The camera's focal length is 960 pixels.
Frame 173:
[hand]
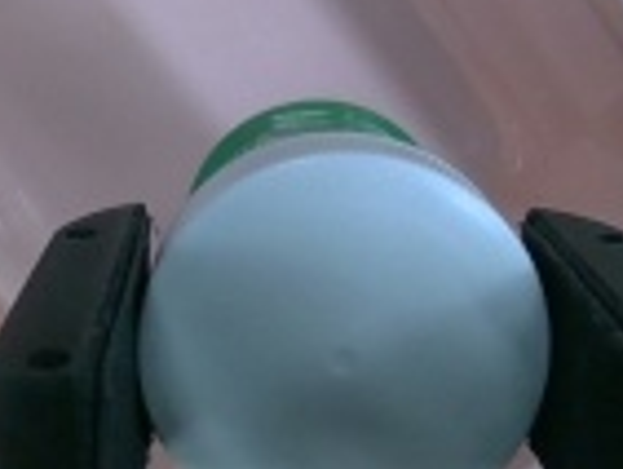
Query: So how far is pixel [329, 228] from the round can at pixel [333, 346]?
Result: 0.4 in
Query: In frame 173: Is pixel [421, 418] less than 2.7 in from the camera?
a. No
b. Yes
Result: a
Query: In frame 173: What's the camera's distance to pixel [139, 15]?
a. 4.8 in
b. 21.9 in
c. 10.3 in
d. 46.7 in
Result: c
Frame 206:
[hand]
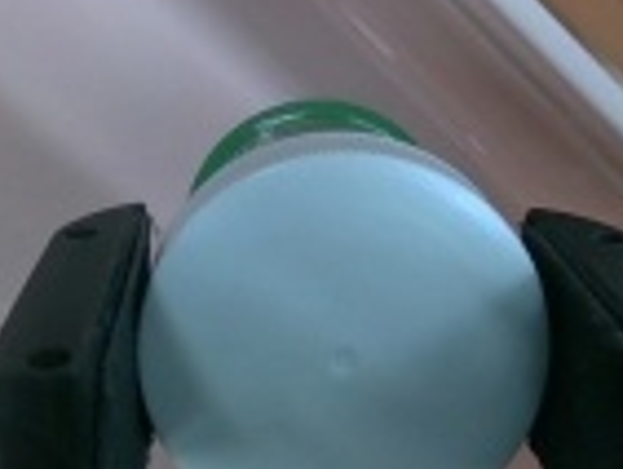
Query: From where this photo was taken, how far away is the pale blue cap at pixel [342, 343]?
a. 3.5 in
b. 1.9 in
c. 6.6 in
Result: a
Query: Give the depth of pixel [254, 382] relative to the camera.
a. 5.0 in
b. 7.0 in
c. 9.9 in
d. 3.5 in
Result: d
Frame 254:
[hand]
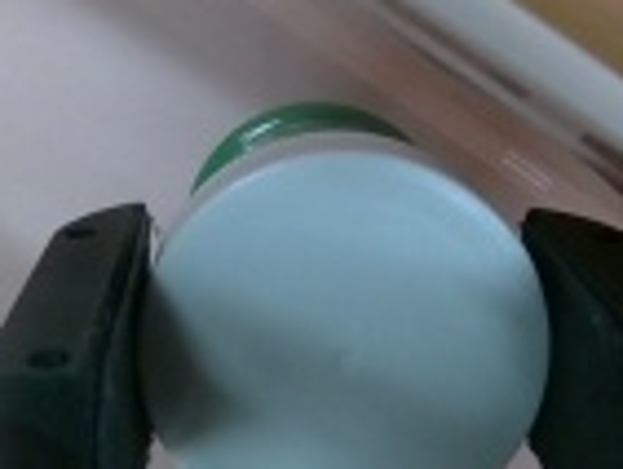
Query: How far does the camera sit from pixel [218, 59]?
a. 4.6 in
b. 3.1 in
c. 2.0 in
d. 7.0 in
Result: d
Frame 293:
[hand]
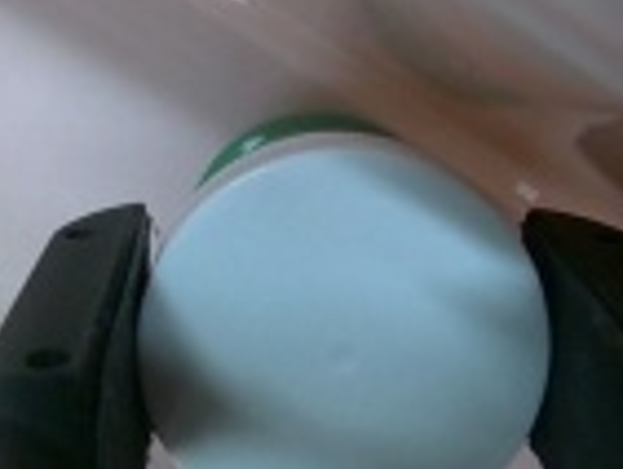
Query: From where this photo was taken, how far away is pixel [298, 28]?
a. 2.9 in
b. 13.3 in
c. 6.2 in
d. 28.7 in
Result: c
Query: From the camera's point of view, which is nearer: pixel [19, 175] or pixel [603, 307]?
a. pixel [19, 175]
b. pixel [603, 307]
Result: b
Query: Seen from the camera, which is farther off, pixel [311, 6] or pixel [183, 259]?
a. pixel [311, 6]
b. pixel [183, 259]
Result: a
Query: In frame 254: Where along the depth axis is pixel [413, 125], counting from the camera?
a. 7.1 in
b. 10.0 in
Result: a
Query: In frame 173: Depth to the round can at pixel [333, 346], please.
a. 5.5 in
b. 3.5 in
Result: b
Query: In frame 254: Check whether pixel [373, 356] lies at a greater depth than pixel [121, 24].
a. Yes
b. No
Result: b
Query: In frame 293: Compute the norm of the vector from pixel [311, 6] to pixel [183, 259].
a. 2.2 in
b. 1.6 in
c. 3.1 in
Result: c
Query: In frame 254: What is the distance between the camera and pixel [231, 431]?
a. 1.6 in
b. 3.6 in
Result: b
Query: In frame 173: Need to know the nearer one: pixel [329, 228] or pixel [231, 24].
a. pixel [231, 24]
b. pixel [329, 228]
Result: b
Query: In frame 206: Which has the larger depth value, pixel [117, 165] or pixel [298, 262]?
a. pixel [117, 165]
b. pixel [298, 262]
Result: a
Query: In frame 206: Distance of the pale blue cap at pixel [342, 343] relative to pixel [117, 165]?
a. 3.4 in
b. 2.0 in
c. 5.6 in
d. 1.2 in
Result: c
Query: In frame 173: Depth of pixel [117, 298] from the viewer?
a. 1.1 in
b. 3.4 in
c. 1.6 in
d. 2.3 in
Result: b
